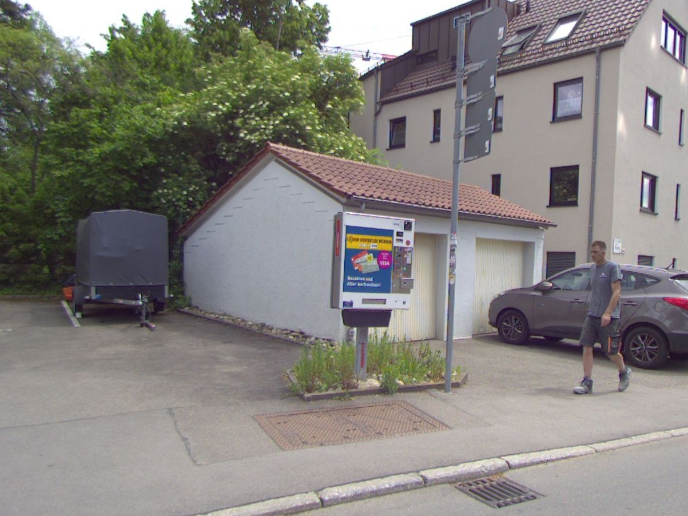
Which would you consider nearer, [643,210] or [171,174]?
[171,174]

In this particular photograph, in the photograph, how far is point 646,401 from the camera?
6.61 meters

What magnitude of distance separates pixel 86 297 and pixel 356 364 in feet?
24.6

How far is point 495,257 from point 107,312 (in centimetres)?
858

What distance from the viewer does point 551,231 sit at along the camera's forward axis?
18825 mm

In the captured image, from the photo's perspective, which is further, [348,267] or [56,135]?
[56,135]

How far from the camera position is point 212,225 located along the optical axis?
12.5 m

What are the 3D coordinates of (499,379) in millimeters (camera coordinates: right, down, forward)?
(2098, 1574, 7418)

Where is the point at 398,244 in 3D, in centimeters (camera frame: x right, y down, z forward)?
(64, -15, 647)

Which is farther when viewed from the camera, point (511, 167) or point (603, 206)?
point (511, 167)

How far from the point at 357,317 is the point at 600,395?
3324 millimetres

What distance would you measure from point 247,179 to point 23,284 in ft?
22.0

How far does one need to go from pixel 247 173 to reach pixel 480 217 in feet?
16.3

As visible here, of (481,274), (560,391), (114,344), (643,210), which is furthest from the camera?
(643,210)

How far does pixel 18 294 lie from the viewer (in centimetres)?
1389

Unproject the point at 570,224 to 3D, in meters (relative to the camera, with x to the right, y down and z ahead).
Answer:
(7.52, -1.07, 18.33)

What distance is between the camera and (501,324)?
1138cm

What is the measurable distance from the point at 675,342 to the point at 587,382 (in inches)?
99.8

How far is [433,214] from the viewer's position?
1092 centimetres

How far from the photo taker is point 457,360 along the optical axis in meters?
8.72

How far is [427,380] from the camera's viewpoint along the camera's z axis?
21.7 feet

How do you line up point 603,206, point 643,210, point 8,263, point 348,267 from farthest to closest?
point 643,210 → point 603,206 → point 8,263 → point 348,267

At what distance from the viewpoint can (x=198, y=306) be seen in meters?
12.9
